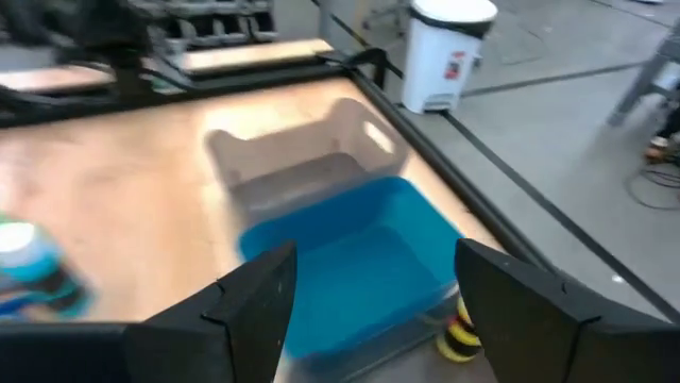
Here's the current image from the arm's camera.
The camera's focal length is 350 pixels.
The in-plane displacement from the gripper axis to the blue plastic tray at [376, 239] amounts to 1.1 inches to the right and 5.1 inches down.
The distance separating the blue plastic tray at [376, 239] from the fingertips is 11.1 inches.
